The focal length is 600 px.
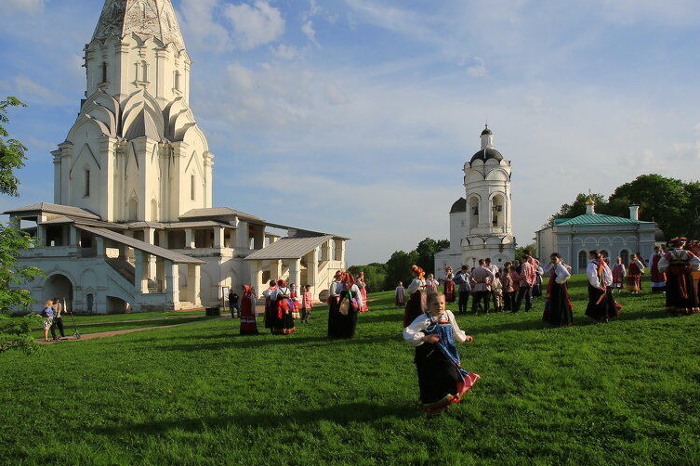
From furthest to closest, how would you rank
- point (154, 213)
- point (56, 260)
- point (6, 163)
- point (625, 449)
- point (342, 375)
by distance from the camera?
point (154, 213), point (56, 260), point (342, 375), point (6, 163), point (625, 449)

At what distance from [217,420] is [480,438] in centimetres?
297

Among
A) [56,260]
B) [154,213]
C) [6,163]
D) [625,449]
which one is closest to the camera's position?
[625,449]

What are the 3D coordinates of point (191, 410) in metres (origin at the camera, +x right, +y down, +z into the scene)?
(-1.99, 2.21, 7.58)

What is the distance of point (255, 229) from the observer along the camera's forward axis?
148 feet

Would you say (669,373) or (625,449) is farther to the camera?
(669,373)

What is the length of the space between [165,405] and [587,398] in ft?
16.7

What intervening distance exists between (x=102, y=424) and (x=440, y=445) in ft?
13.2

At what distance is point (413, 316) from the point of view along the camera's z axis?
1293 centimetres

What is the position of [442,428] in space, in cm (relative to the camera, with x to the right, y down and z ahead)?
(92, 197, 637)

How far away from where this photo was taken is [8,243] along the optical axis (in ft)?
23.3

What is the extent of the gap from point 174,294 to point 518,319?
2360cm

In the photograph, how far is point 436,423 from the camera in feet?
21.3

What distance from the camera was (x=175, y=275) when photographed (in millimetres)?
33564

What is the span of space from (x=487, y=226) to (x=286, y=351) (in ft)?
116

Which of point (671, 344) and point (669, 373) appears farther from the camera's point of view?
point (671, 344)

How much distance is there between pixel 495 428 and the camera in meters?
6.28

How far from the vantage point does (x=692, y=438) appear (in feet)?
18.7

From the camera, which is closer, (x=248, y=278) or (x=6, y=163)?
(x=6, y=163)

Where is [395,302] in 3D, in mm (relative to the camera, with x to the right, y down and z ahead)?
(1667, 2574, 23213)

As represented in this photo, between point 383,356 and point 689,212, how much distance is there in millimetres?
62687

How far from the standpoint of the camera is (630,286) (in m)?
20.2

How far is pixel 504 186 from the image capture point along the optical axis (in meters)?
45.4
